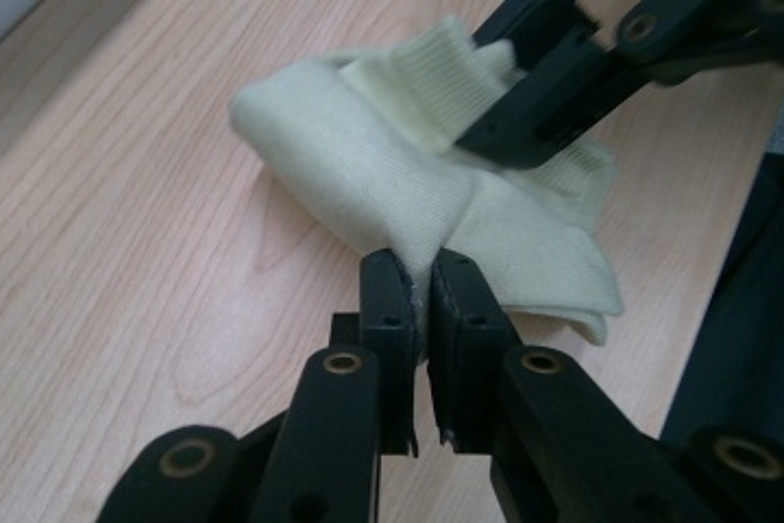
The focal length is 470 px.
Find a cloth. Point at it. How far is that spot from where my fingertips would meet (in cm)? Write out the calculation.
Where the fingertips would meet: at (406, 293), depth ≈ 11.4 cm
Cloth: at (351, 123), depth ≈ 9.5 cm
Ahead = object depth − fingertip depth = 9.5 − 11.4 = -1.9 cm
Right of the fingertips ≈ -1.2 cm
Down from the fingertips ≈ -3.5 cm
Distance = √(ahead² + right² + down²) = √((-1.9)² + (-1.2)² + (-3.5)²) = 4.2 cm
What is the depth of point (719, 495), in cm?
5.1
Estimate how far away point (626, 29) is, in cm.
10.0
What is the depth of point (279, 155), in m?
0.10
